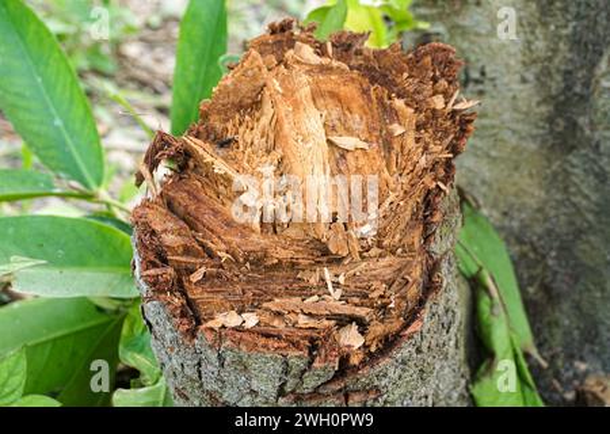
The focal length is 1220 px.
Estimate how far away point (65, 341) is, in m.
0.769
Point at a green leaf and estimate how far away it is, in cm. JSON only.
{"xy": [494, 326], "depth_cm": 73.9}
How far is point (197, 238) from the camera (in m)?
0.596
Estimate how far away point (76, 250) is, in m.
0.692
